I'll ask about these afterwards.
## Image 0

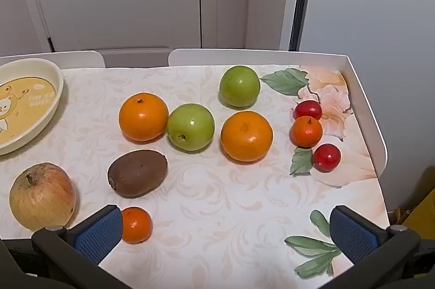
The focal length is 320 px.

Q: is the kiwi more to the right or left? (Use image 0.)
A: Left
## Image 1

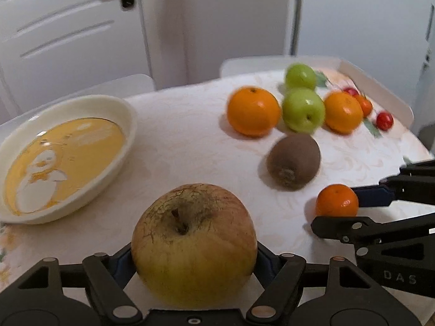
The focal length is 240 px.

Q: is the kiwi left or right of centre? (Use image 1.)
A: Right
